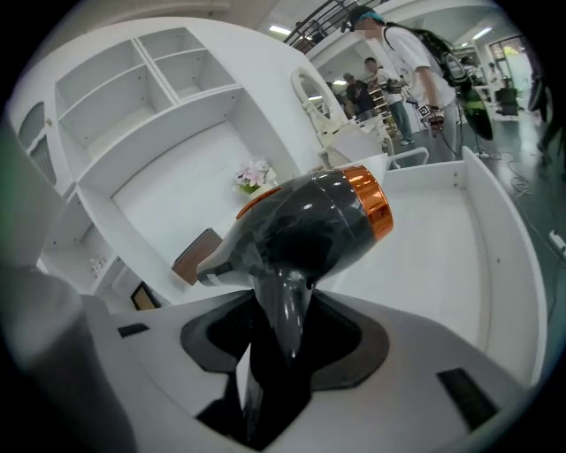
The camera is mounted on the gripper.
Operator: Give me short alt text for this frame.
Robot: Wrist-camera view of a gripper holding a hair dryer near a white shelf unit.
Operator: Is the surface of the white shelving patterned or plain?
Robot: Plain, no pattern
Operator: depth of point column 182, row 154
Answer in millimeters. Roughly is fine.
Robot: 497
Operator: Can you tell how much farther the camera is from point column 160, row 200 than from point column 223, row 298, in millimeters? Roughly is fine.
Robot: 377
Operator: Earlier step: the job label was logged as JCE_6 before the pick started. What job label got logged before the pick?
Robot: JCE_6
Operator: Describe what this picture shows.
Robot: A gripper holds a dark hair dryer with a copper-orange end in front of white shelving, with a few people standing in the background.
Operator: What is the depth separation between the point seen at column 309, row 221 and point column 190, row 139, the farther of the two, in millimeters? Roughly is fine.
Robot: 426
